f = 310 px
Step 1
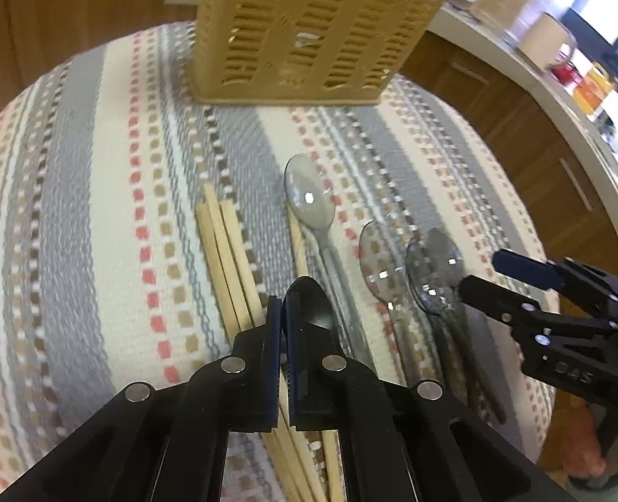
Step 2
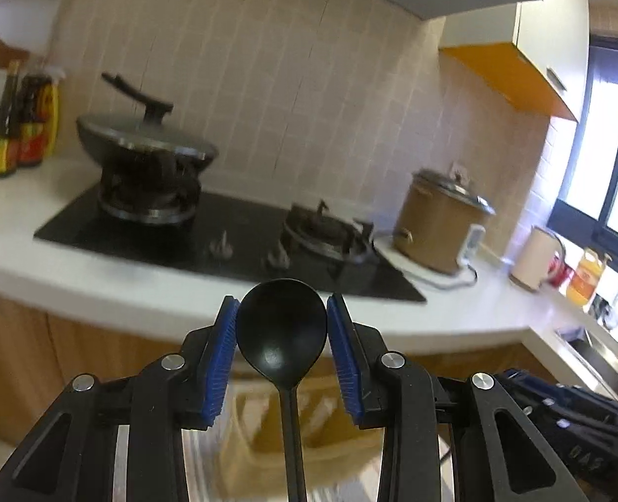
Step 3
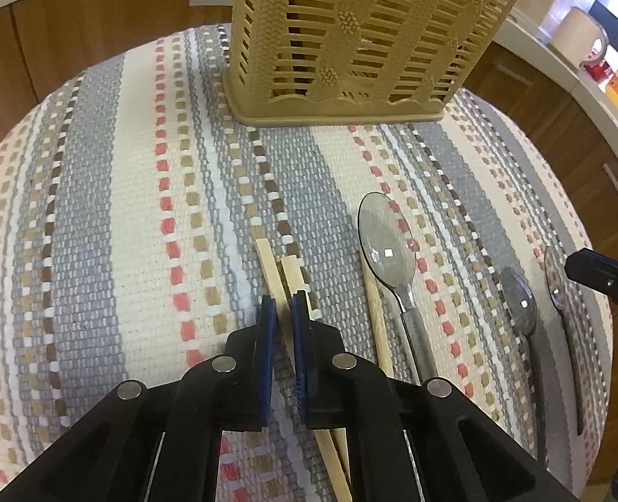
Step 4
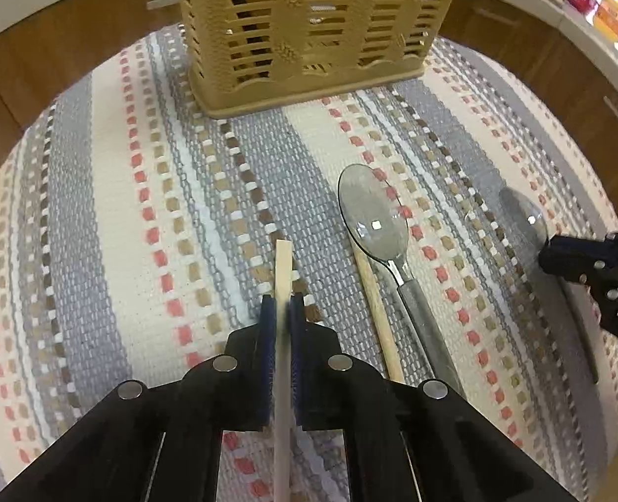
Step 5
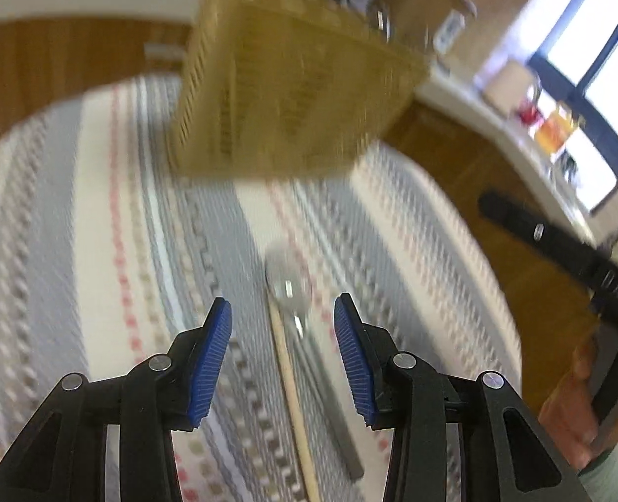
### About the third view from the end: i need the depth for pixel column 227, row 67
Around 195 mm

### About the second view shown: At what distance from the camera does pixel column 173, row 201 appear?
Around 569 mm

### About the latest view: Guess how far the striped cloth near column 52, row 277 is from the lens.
Around 130 mm

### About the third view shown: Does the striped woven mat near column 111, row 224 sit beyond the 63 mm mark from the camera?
Yep

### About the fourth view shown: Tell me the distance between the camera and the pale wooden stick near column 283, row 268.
Around 136 mm

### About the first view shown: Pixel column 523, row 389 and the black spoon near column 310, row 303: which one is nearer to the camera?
The black spoon near column 310, row 303

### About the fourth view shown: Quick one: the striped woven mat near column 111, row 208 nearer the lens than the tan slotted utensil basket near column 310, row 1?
Nope

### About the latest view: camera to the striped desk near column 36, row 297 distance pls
Around 120 mm

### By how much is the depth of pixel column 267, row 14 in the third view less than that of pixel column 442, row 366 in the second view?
494 mm

